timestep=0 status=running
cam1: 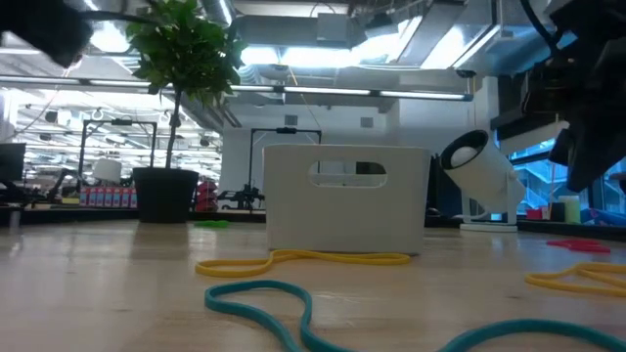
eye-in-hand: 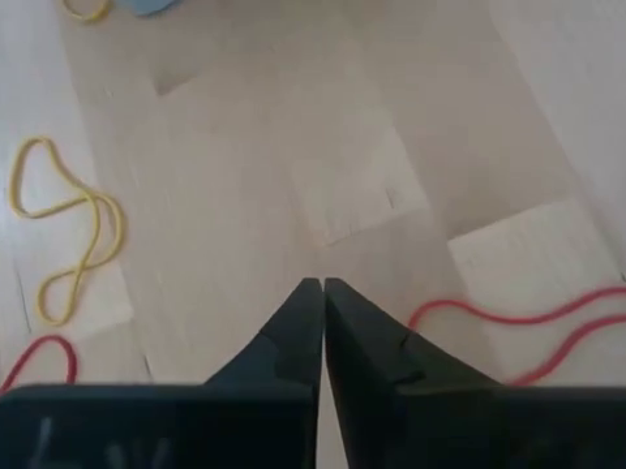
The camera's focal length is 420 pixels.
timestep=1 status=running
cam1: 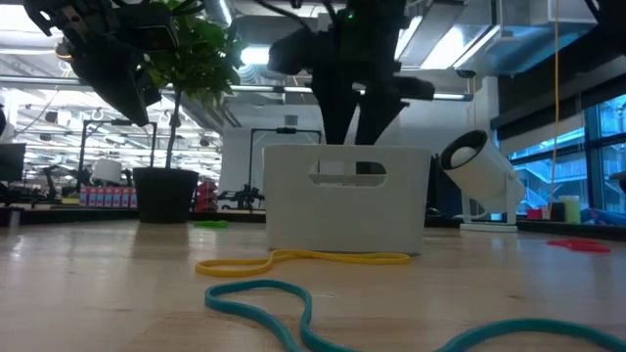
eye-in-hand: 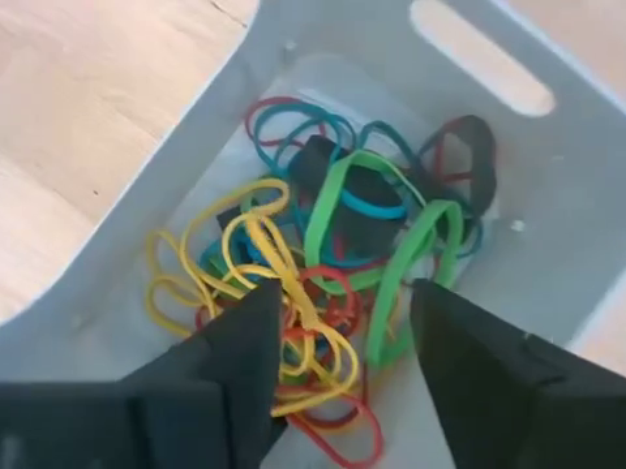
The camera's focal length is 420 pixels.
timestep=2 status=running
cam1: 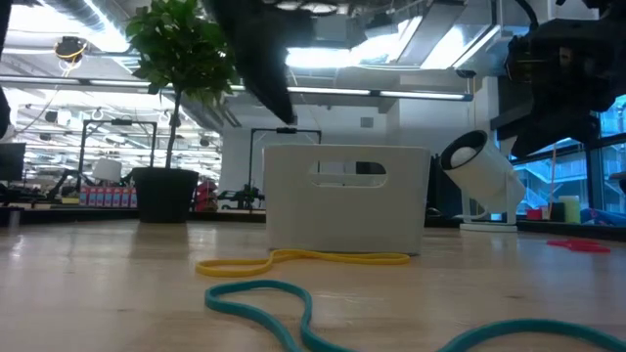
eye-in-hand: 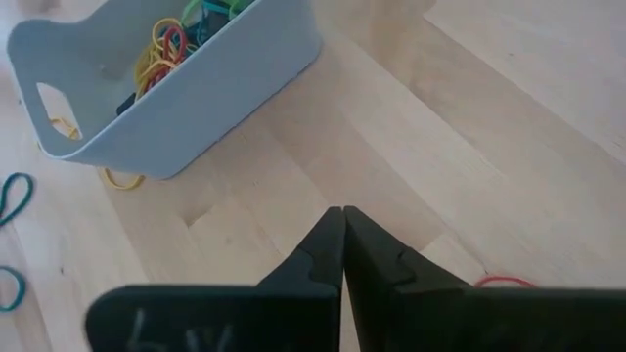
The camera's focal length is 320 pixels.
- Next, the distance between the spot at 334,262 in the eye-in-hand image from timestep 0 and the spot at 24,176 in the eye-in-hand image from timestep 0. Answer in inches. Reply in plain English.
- Around 7.2 inches, point to point.
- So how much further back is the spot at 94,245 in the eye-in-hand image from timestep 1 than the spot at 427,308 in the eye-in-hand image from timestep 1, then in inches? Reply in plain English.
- It's 1.8 inches deeper.
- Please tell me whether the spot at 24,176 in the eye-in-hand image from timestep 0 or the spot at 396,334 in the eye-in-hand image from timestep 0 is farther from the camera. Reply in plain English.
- The spot at 24,176 in the eye-in-hand image from timestep 0 sits farther back.
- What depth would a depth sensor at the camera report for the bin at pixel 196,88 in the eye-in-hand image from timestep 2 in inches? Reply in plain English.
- 7.5 inches or so.
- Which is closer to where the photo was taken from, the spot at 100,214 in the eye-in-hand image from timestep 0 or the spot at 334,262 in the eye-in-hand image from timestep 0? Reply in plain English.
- Looks like the spot at 334,262 in the eye-in-hand image from timestep 0.
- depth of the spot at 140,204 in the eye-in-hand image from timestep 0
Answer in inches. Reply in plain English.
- Roughly 7.8 inches from the viewpoint.
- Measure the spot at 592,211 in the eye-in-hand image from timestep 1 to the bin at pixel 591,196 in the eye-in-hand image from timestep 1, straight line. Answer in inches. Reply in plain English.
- approx 0.2 inches
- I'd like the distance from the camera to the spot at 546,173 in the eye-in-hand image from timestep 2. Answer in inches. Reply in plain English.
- Looks like 7.2 inches.
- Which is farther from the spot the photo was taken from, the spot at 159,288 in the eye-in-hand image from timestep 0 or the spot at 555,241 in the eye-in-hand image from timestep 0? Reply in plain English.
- The spot at 159,288 in the eye-in-hand image from timestep 0 lies farther out.
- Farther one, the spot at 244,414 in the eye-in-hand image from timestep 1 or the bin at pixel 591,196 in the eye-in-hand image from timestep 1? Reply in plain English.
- The bin at pixel 591,196 in the eye-in-hand image from timestep 1 is more distant.
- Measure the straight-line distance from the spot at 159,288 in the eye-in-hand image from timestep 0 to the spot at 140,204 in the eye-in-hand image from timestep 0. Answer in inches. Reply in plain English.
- ~1.7 inches
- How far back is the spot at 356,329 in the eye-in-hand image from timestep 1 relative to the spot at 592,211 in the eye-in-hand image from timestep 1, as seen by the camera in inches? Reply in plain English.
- Looks like 1.5 inches.
